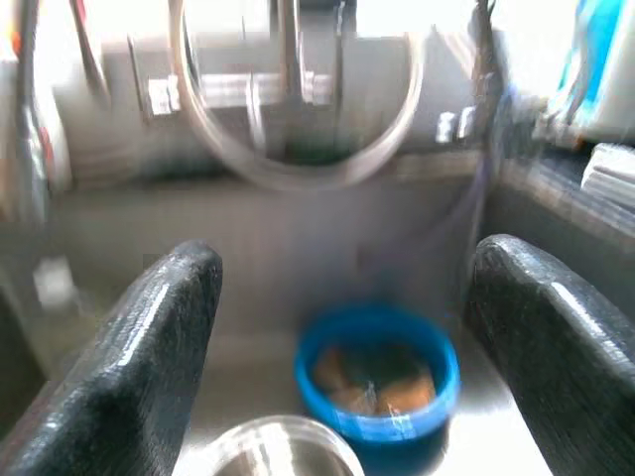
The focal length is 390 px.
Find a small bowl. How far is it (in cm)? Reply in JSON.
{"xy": [355, 324], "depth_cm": 45.0}
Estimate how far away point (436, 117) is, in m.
0.424
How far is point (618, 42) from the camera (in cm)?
31.8
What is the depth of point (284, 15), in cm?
34.6
